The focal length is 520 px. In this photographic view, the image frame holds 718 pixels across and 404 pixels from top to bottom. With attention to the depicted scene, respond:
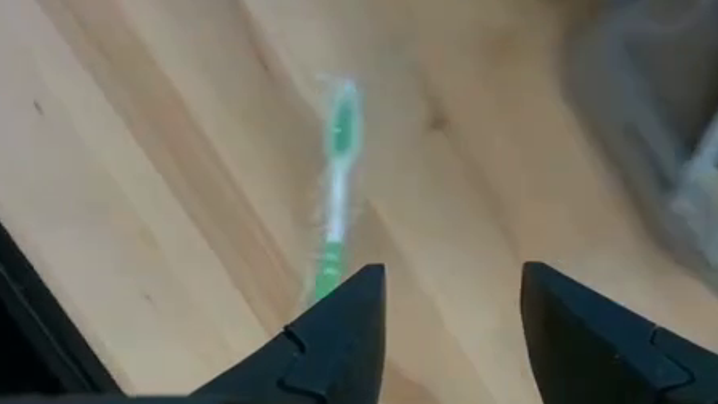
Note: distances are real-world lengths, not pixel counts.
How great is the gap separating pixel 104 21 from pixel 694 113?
0.246 metres

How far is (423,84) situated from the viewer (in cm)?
21.4

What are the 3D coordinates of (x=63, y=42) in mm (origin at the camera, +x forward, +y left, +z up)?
(226, 120, 65)

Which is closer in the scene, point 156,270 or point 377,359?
point 377,359

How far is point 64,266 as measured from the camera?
239 millimetres

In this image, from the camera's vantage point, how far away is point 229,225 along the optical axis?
9.05 inches

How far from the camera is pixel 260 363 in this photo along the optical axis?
2.63 inches

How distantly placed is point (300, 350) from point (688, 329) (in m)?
0.216

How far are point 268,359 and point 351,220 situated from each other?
15.7cm

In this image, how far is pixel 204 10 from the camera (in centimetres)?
21.9

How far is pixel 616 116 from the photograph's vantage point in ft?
0.679

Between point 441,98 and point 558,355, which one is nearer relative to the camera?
point 558,355

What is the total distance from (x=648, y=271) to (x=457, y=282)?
83mm

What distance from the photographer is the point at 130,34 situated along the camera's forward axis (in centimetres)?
22.3

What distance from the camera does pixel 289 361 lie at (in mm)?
67

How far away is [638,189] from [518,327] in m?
0.079

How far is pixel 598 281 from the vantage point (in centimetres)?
21.8

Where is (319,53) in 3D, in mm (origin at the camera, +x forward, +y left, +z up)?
(217, 16, 61)

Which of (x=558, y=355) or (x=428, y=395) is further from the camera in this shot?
(x=428, y=395)

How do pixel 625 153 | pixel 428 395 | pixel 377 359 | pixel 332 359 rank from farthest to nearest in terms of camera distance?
1. pixel 428 395
2. pixel 625 153
3. pixel 377 359
4. pixel 332 359

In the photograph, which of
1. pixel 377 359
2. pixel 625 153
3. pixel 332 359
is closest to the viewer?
pixel 332 359

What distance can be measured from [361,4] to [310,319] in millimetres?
165

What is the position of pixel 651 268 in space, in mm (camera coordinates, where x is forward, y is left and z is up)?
(215, -127, -29)
